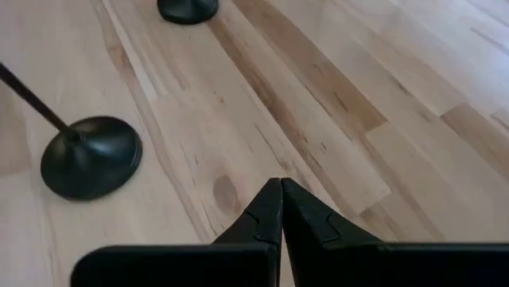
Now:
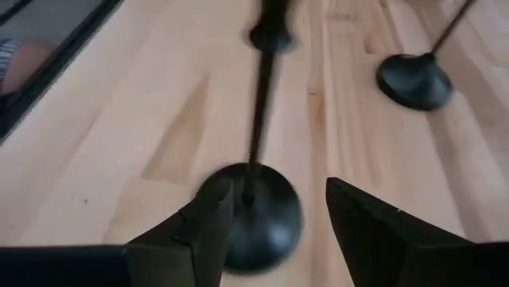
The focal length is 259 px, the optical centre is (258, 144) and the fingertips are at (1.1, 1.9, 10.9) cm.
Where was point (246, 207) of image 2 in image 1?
[74, 144]
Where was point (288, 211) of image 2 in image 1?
[121, 138]
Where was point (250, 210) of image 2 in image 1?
[78, 146]
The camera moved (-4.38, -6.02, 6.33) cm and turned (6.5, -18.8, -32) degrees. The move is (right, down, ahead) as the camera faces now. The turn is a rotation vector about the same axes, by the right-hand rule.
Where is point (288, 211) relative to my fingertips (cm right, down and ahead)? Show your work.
Match in image 1: (121, 138)
Lens distortion: small
Without the rotation = (121, 138) rotated by (-6.5, 18.8, 32) degrees = (227, 123)
Parallax in y = 123 − 211 = -88 px
Pixels from centre = 123 − 144 = -21 px
Depth = (focal length × move down − pixels from centre × move ahead) ÷ parallax = (259 × (-6.02) − (-21) × 6.33) ÷ (-88) = (-1559.18 − (-132.93)) ÷ (-88) = -1426.25 ÷ (-88) = 16.2 cm
Right of the camera = (x − centre x) × depth ÷ focal length = (288 − 258) × 16.2 ÷ 259 = 1.9 cm
Down from the camera = (y − centre y) × depth ÷ focal length = (211 − 144) × 16.2 ÷ 259 = 4.2 cm
From the fingertips = (right, down, depth) − fingertips = (1.9, 4.2, 16.2) − (1.1, 1.9, 10.9) = (0.8, 2.3, 5.3) cm
Is that point where the fingertips would close? no
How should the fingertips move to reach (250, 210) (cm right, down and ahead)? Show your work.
Match in image 1: (78, 146)
Lens distortion: small
Without the rotation = (78, 146) rotated by (-6.5, 18.8, 32) degrees = (195, 111)
Parallax in y = 111 − 210 = -99 px
Pixels from centre = 111 − 144 = -33 px
Depth = (focal length × move down − pixels from centre × move ahead) ÷ parallax = (259 × (-6.02) − (-33) × 6.33) ÷ (-99) = (-1559.18 − (-208.89)) ÷ (-99) = -1350.29 ÷ (-99) = 13.6 cm
Right of the camera = (x − centre x) × depth ÷ focal length = (250 − 258) × 13.6 ÷ 259 = -0.4 cm
Down from the camera = (y − centre y) × depth ÷ focal length = (210 − 144) × 13.6 ÷ 259 = 3.5 cm
From the fingertips = (right, down, depth) − fingertips = (-0.4, 3.5, 13.6) − (1.1, 1.9, 10.9) = (-1.5, 1.6, 2.7) cm
Is that point where the fingertips would close? no
